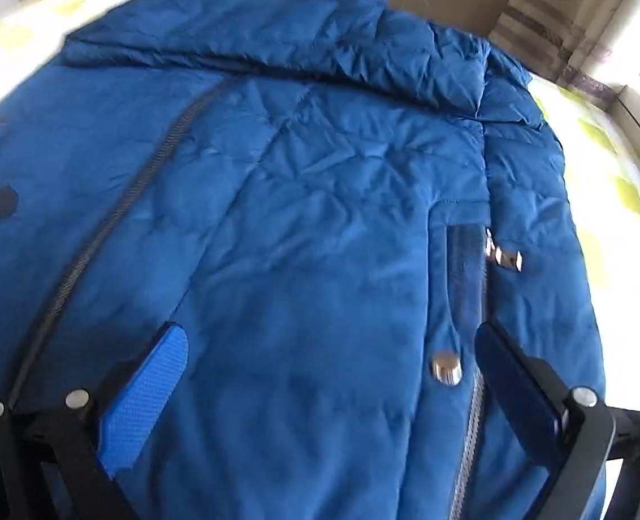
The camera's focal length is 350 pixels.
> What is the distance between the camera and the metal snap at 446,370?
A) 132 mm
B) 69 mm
A
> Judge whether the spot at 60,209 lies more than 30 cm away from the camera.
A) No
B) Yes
A
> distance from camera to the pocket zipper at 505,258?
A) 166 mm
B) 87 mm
A
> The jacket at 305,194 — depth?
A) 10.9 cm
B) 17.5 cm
B
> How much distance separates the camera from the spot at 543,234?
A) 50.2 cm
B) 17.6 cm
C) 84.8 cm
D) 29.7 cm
B
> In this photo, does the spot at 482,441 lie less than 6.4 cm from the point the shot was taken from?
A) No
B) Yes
A
